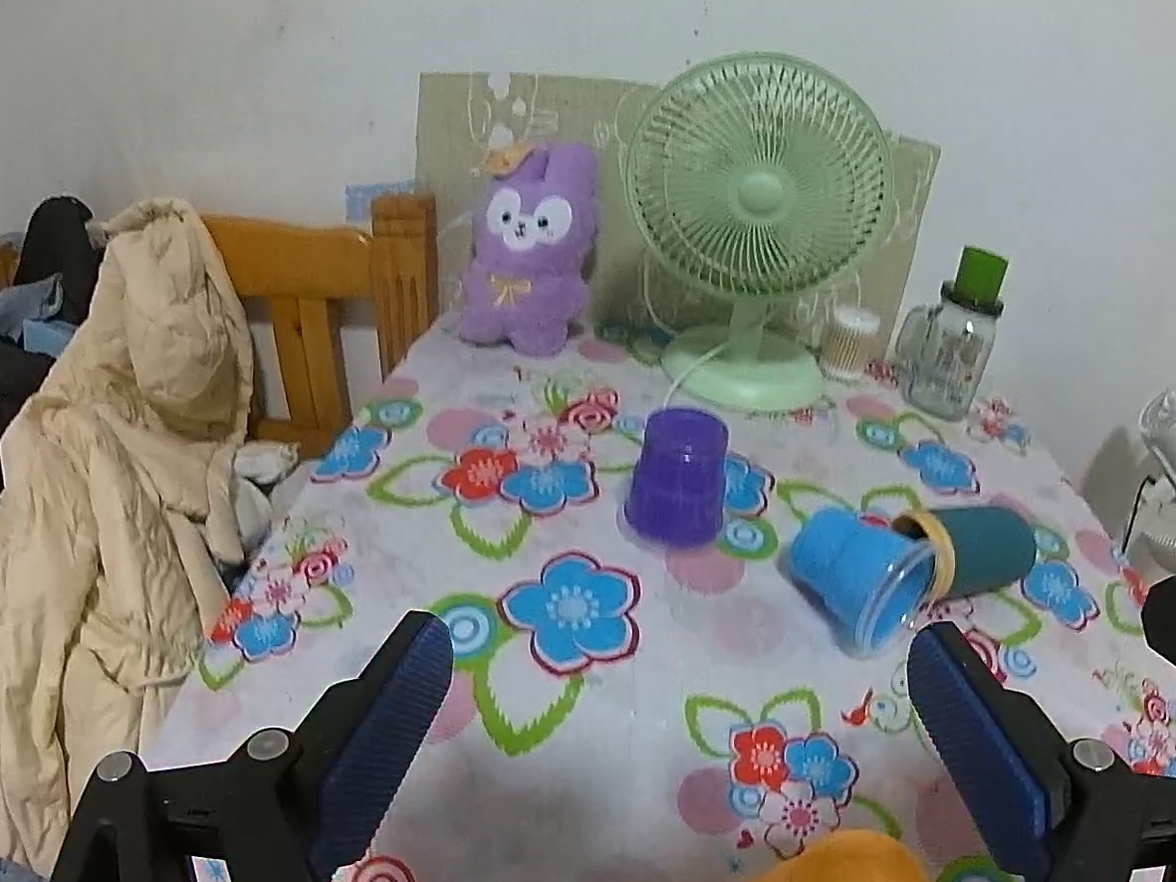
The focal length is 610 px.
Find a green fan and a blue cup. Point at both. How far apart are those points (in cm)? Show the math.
Green fan: at (759, 183), depth: about 43.1 cm
Blue cup: at (869, 578), depth: about 32.6 cm
Difference in the image plane: about 27.8 cm
Depth difference = 43.1 - 32.6 = 10.5 cm
Total distance = sqrt(difference in the image plane^2 + depth difference^2) = sqrt(27.8^2 + 10.5^2) = 29.7 cm
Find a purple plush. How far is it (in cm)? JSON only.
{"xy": [527, 291], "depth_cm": 59.0}
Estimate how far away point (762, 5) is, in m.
0.521
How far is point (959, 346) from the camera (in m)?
0.597
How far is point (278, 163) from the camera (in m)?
0.580
